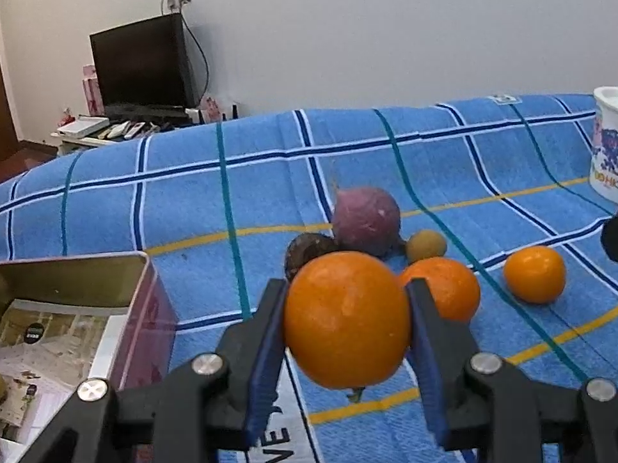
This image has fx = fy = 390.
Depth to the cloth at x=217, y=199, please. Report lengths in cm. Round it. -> Along the camera's viewing axis, the cloth at x=217, y=199 is 31 cm out.
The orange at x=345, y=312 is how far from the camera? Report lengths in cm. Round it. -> In camera coordinates, the orange at x=345, y=312 has a depth of 9 cm.
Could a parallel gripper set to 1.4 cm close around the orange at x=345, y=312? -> No
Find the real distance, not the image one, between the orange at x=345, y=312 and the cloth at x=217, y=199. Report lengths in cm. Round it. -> Measured in 3D, the distance from the orange at x=345, y=312 to the cloth at x=217, y=199 is 24 cm.
